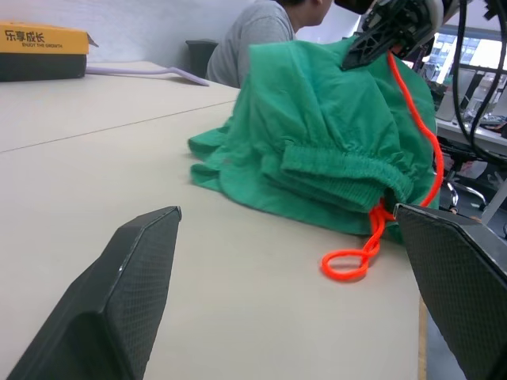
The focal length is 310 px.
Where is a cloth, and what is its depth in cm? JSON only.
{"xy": [321, 140], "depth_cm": 25.8}
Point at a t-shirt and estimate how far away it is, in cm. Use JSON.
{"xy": [263, 23], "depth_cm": 88.5}
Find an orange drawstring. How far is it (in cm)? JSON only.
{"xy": [379, 215], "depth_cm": 26.4}
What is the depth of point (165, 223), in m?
0.086
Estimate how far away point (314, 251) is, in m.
0.241
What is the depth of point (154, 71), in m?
0.785
